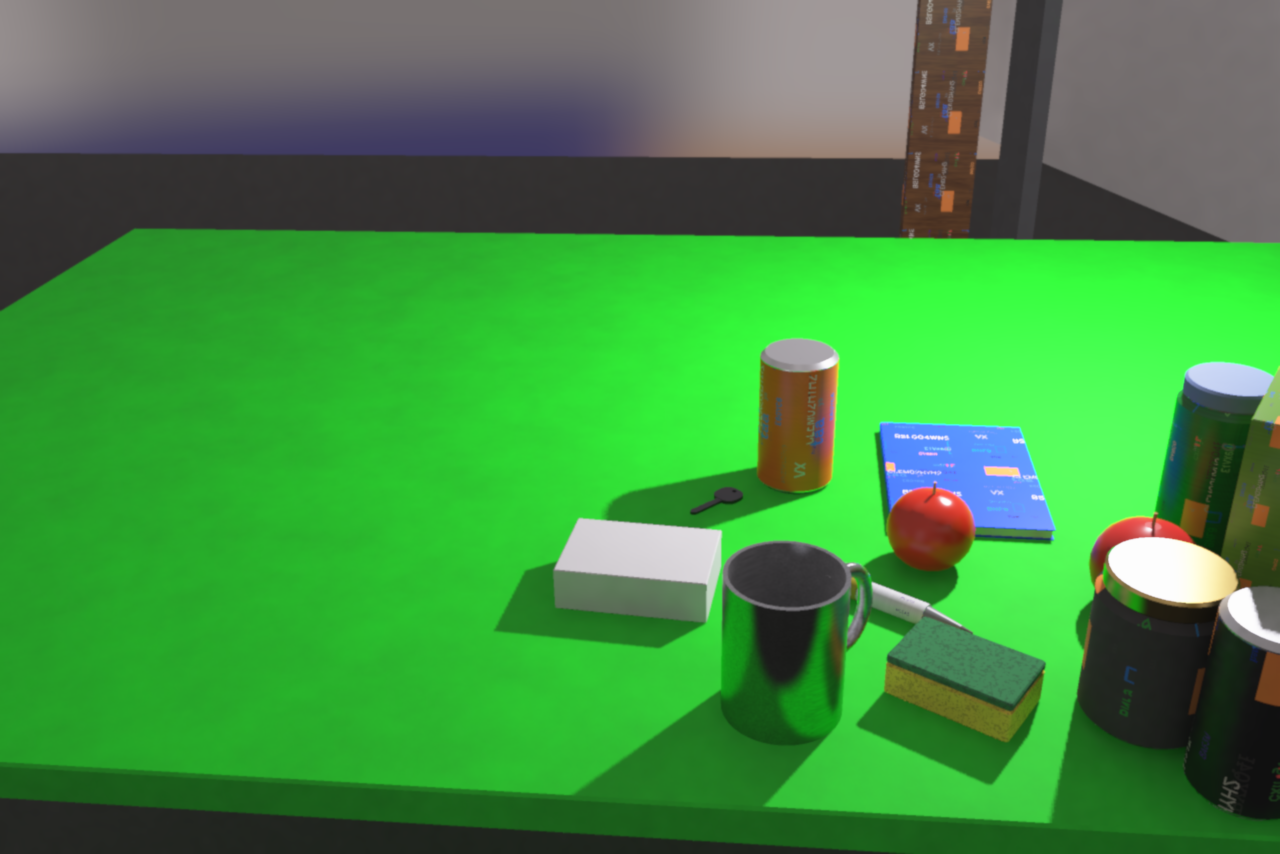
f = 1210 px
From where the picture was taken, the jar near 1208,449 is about 896 mm away.
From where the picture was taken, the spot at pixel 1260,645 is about 652 mm away.
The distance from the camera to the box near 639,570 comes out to 886 mm.
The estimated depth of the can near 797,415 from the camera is 1016 mm.
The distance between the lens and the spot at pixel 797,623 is 722 mm.
